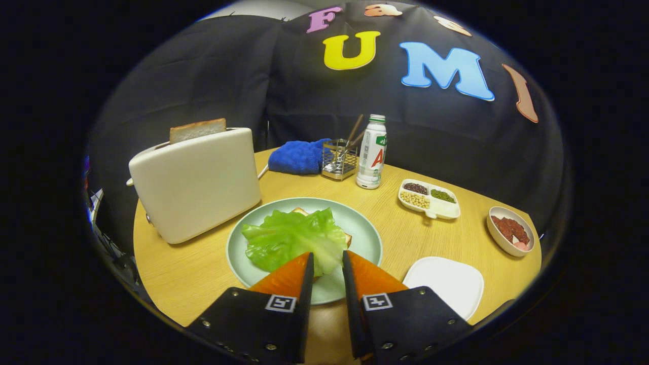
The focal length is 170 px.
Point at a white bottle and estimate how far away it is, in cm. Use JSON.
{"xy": [371, 152], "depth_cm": 36.4}
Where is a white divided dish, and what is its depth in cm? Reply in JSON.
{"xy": [430, 199], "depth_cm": 34.1}
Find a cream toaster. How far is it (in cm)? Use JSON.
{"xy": [195, 185], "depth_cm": 18.5}
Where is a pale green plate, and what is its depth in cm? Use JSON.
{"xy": [362, 230], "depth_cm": 24.3}
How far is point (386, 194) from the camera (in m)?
0.40
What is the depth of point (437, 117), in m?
0.43
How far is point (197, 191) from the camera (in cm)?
19.1
